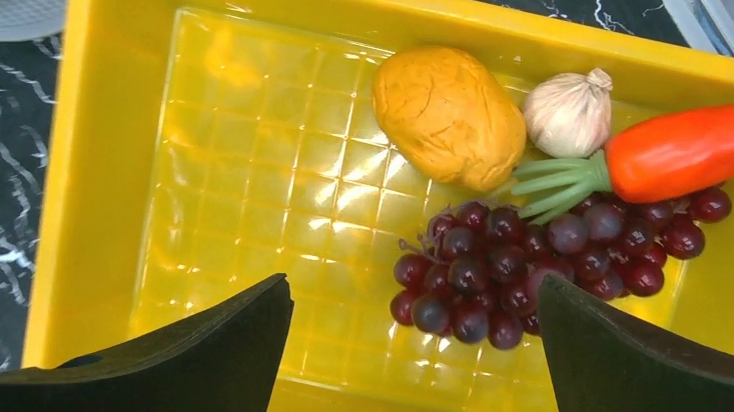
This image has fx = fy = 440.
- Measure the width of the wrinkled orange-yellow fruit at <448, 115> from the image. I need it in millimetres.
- Around 59 mm, I'd say.
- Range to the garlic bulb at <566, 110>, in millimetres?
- Roughly 224 mm.
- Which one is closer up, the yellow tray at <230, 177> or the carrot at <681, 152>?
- The carrot is the nearer one.
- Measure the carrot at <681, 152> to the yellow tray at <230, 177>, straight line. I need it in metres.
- About 0.251 m.
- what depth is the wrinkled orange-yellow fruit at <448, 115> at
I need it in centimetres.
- Roughly 21.2 cm.
